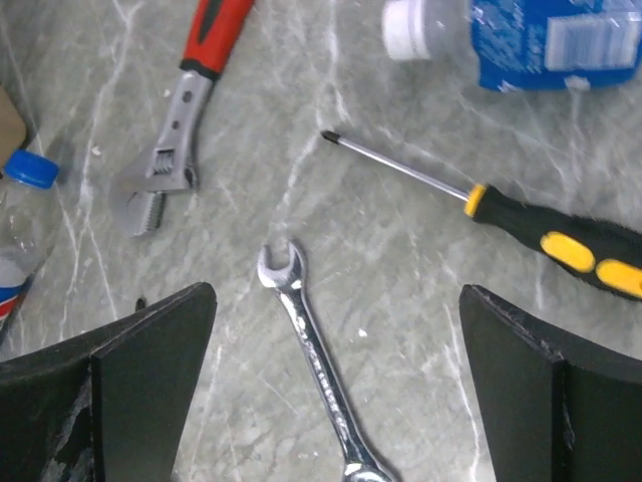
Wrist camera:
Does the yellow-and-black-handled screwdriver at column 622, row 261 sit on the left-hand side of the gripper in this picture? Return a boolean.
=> false
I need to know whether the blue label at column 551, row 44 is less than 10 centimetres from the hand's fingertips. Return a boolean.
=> false
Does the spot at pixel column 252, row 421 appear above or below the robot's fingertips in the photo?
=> below
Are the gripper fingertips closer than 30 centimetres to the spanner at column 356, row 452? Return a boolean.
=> true
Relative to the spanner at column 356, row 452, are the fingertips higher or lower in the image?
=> higher
